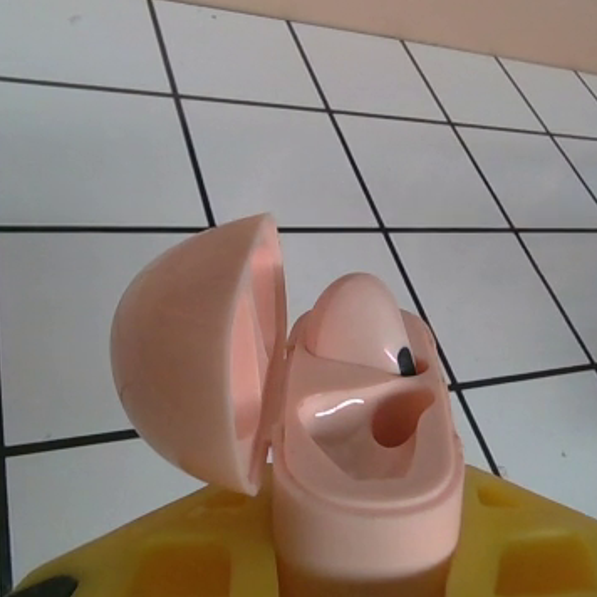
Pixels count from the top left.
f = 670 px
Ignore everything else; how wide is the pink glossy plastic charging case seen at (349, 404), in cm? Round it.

4

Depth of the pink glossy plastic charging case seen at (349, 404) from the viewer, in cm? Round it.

8

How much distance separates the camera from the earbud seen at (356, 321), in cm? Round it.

8

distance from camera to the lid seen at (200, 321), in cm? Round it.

7

